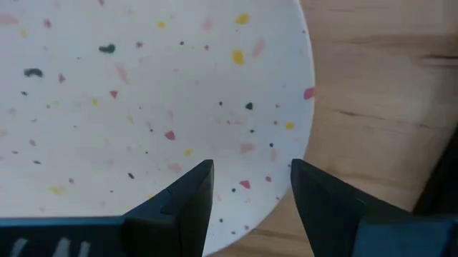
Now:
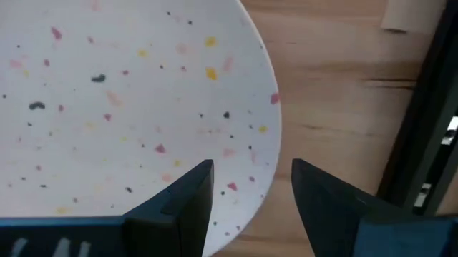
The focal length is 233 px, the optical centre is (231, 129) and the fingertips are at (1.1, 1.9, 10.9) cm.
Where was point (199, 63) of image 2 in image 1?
[225, 43]
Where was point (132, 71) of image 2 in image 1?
[146, 43]
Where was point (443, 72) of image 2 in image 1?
out of view
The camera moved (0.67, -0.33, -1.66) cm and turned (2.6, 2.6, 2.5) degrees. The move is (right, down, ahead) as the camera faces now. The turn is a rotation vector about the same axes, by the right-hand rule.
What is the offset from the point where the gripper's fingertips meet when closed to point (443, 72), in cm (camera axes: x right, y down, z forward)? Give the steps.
Match in image 1: out of view, so can't triangulate
Depth ≈ 11.0 cm
Right of the camera = (x - centre x) * depth / focal length = (443 - 231) * 11.0 / 233 = 10.0 cm
Down from the camera = (y - centre y) * depth / focal length = (72 - 129) * 11.0 / 233 = -2.7 cm
Offset = (right, down, depth) - fingertips = (10.0, -2.7, 11.0) - (1.1, 1.9, 10.9) = (8.9, -4.6, 0.1) cm
Between the fingers? no
